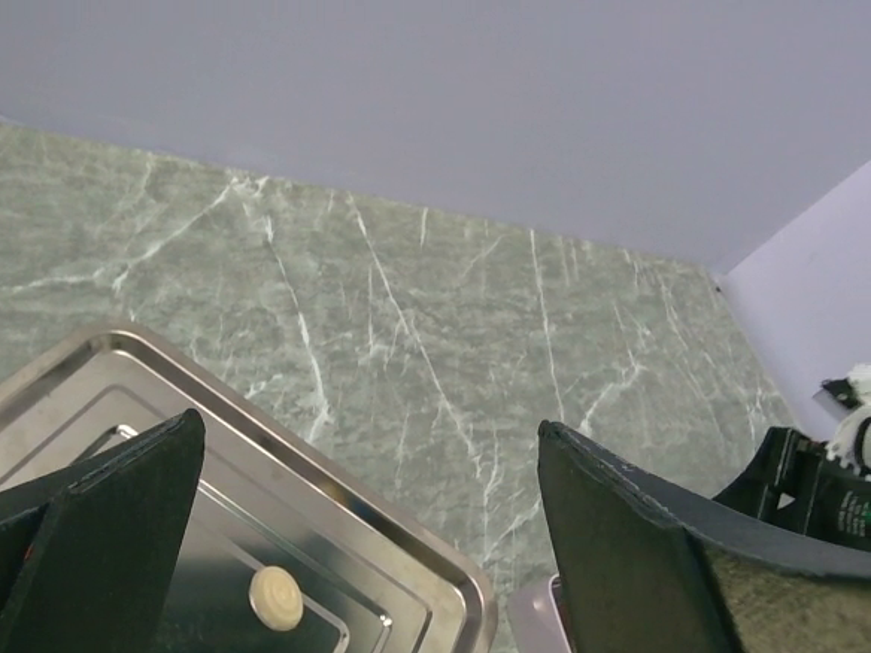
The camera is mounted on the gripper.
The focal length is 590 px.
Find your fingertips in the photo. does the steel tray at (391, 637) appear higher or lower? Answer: lower
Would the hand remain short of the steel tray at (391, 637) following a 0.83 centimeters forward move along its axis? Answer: yes
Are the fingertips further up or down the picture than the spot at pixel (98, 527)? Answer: up
